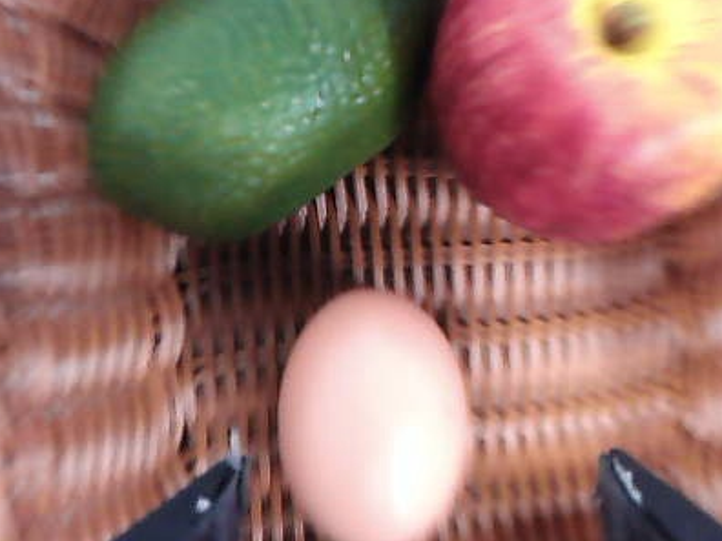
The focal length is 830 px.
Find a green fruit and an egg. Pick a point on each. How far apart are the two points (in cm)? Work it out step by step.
Green fruit: pixel (268, 79), depth ≈ 15.9 cm
Egg: pixel (374, 403), depth ≈ 17.5 cm
Gap across the image ≈ 6.8 cm
Depth gap = 17.5 - 15.9 = 1.6 cm
Straight-line distance = sqrt(gap across the image^2 + depth gap^2) = sqrt(6.8^2 + 1.6^2) = 7.0 cm
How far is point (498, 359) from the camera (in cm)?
21.4
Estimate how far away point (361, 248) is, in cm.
21.4
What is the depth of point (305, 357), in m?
0.181
